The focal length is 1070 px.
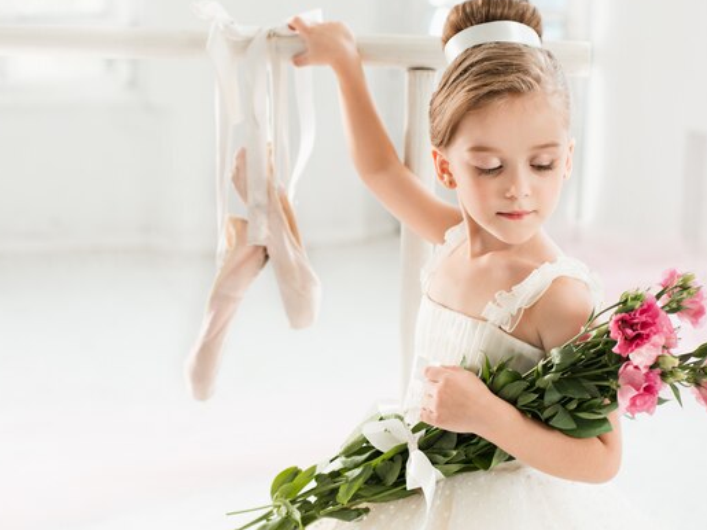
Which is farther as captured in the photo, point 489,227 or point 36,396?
point 36,396

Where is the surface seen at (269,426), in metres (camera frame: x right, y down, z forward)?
(-0.19, 0.36, 2.40)

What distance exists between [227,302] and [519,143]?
389 mm

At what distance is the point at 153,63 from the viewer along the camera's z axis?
13.3ft

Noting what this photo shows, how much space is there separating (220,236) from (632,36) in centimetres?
261

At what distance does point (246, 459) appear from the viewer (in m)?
2.16

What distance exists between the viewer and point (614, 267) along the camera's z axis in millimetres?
3576

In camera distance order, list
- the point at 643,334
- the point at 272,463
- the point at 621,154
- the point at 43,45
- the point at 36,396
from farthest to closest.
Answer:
the point at 621,154 > the point at 36,396 > the point at 272,463 > the point at 43,45 > the point at 643,334

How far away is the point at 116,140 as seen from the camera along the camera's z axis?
421 centimetres

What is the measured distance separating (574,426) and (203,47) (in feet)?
1.86

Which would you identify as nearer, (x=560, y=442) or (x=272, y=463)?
(x=560, y=442)

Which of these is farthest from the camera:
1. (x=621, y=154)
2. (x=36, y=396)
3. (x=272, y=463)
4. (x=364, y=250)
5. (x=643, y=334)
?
(x=364, y=250)

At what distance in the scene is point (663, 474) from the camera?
213cm

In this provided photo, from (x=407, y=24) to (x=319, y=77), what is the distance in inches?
16.8

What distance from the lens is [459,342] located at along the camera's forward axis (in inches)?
42.2

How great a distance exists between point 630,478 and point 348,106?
3.95 ft

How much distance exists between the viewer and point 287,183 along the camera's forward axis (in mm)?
1233

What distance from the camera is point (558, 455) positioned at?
3.20 ft

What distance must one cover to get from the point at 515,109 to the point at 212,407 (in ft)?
5.51

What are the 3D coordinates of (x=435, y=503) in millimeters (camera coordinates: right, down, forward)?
(80, 232, 1043)

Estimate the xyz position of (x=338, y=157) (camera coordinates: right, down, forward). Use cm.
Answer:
(-6, -44, 435)

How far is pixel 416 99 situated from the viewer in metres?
1.21

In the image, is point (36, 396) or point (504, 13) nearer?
point (504, 13)
